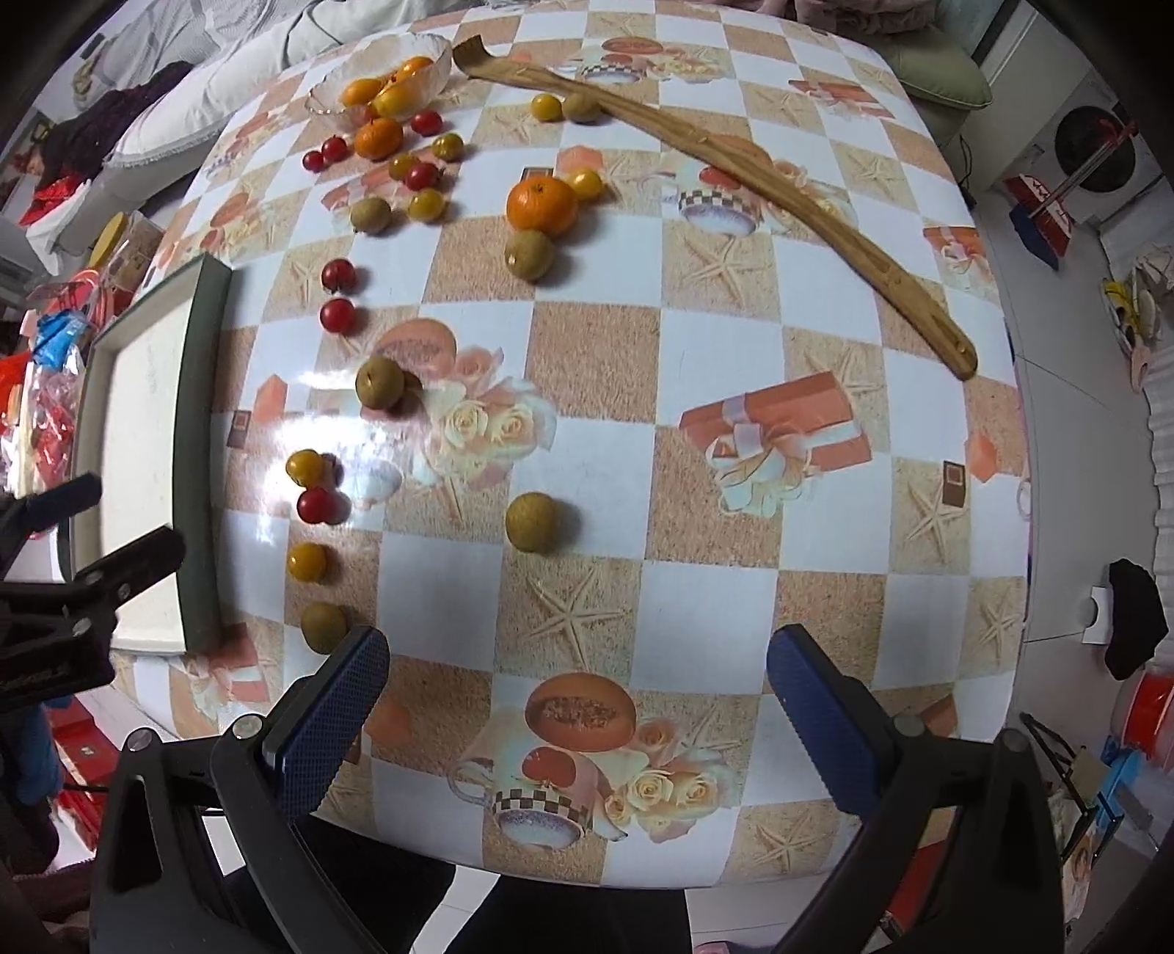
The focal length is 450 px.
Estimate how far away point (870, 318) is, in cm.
20.6
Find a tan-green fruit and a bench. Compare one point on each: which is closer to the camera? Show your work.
Tan-green fruit: at (530, 522), depth ≈ 19.1 cm
Bench: at (705, 368), depth ≈ 21.2 cm
Comparison: 19.1 < 21.2
Closer: tan-green fruit
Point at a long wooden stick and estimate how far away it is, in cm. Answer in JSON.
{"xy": [734, 158], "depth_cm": 21.2}
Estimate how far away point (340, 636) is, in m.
0.20
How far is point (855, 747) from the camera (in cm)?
6.2
